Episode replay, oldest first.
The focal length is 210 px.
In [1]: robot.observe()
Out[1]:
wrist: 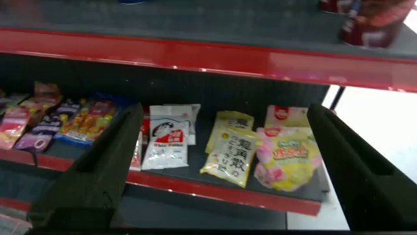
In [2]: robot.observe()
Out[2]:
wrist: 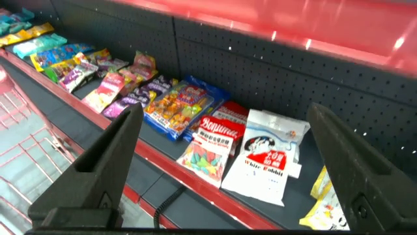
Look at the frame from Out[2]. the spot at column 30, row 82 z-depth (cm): 133.9
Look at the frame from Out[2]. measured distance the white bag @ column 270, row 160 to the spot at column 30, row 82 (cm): 155.5
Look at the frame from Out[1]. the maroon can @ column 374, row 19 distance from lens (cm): 26.1
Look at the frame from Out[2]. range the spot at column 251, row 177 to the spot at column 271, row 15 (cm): 38.3
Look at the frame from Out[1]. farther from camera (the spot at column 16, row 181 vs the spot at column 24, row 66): spot at column 16, row 181
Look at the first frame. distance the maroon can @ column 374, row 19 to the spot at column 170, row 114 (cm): 58.5
